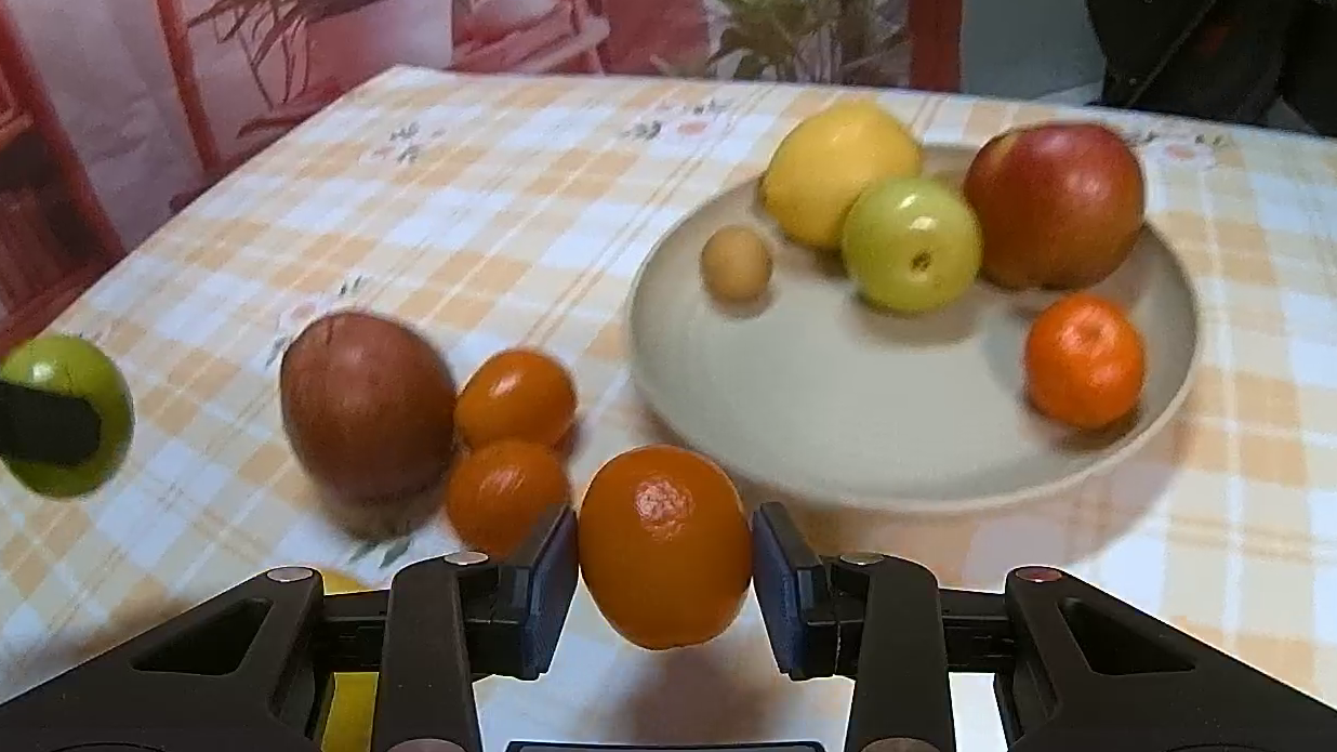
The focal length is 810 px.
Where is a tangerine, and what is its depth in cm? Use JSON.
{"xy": [506, 483], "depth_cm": 21.8}
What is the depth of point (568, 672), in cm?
19.9
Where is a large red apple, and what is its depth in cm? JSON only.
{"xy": [1059, 195], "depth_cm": 23.8}
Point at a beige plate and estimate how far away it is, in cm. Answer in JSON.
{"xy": [831, 399], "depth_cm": 25.4}
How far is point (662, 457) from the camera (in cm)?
15.1
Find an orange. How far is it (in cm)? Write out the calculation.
Location: (662, 531)
Edges: (650, 446), (678, 646)
Apparent size = √((678 − 650)² + (646 − 446)²) = 202 px
Actual size ≈ 3.8 cm
Depth = focal length × actual size / apparent size = 810 × 3.8 / 202 = 15.2 cm
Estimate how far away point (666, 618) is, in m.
0.139
